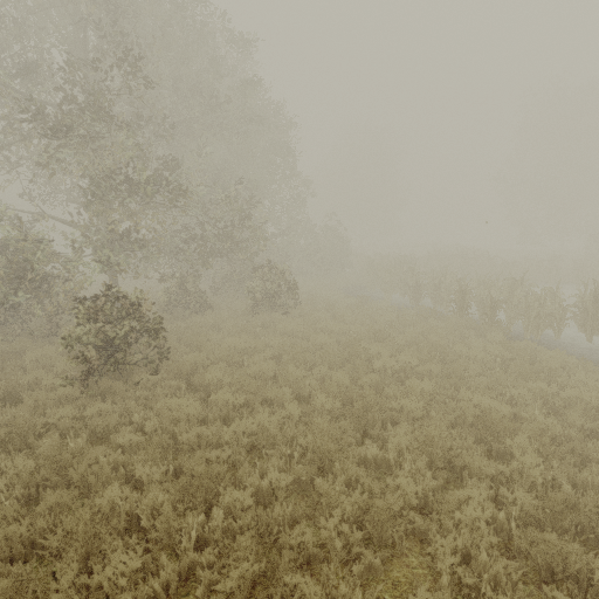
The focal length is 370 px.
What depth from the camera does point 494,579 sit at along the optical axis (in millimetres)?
3813

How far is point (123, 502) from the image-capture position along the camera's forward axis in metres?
4.78

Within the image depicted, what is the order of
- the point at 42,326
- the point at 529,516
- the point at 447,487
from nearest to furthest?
the point at 529,516 < the point at 447,487 < the point at 42,326

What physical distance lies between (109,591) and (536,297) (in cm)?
1366

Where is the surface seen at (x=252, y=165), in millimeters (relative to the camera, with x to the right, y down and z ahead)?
(-2890, -8106, 22908)

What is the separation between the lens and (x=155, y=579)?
3.84 metres

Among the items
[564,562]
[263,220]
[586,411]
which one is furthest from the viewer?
[263,220]

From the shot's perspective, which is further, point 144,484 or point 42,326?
point 42,326

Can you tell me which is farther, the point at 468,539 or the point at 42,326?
the point at 42,326

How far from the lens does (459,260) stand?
27.9m

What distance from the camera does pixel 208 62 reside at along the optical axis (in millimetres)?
16428

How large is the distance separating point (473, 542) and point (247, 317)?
11.7 meters

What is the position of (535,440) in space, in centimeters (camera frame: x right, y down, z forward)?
(370, 223, 585)

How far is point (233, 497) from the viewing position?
479 cm

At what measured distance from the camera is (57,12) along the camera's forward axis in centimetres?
1452

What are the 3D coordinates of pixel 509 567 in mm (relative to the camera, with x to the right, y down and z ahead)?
(2142, 2746, 3774)

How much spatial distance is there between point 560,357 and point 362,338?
5.21m

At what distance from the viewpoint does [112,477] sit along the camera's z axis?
5412 mm

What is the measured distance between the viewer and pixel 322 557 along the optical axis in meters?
4.20

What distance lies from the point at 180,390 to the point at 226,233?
26.4 feet

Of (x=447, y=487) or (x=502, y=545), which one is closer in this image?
(x=502, y=545)
